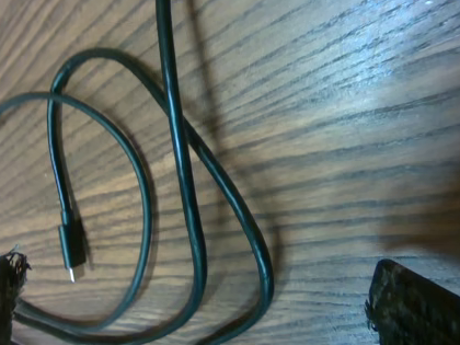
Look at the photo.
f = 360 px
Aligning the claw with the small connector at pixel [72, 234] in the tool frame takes 2.7 inches to the left and 1.9 inches down.
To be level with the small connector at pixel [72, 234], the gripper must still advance 3.1 inches.
